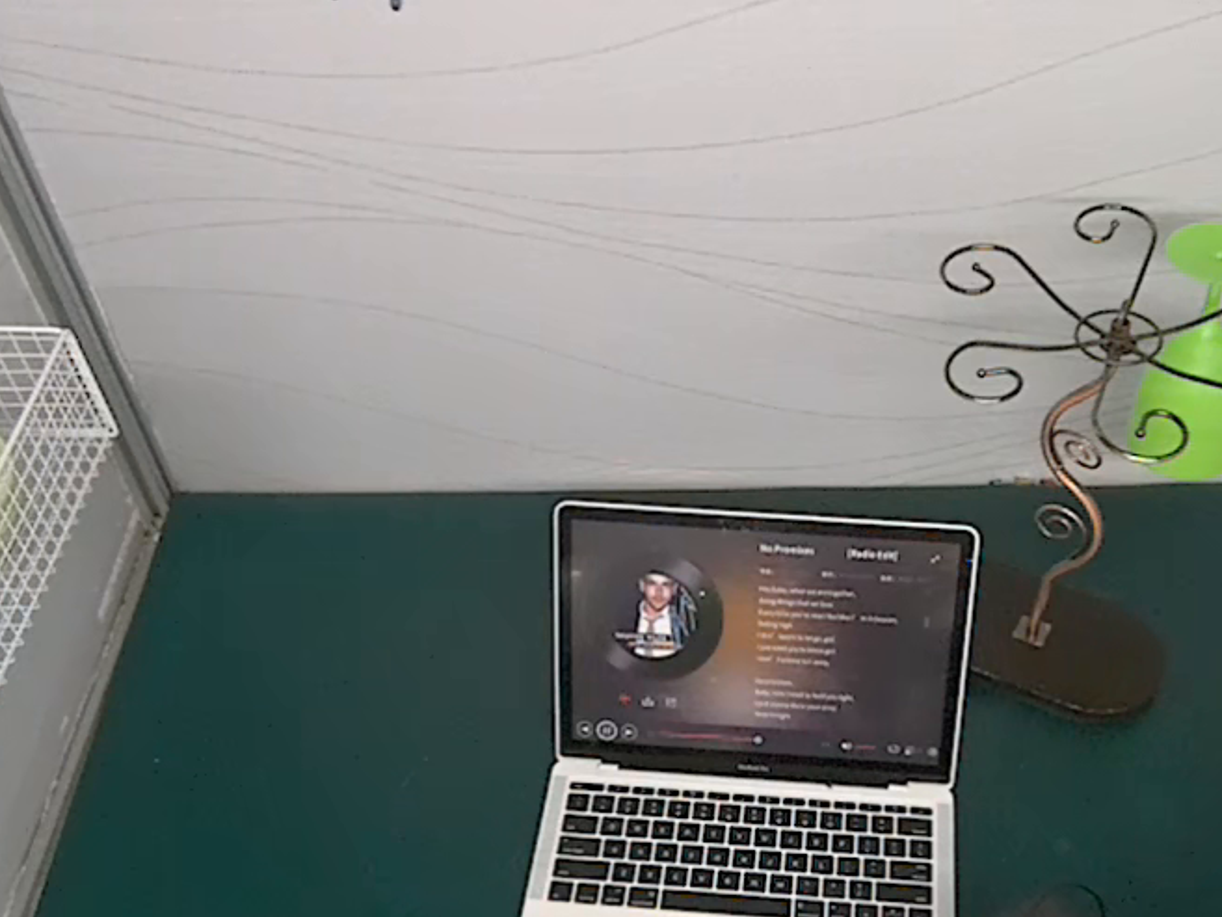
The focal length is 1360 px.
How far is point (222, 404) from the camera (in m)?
1.184
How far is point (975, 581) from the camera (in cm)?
97.4
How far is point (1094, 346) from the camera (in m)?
0.888
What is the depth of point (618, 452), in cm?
123.2
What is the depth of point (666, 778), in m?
1.032
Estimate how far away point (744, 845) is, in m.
1.001
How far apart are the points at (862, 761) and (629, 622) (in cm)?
20.3
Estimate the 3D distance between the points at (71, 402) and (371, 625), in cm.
42.2
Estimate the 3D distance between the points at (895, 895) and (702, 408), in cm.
47.5
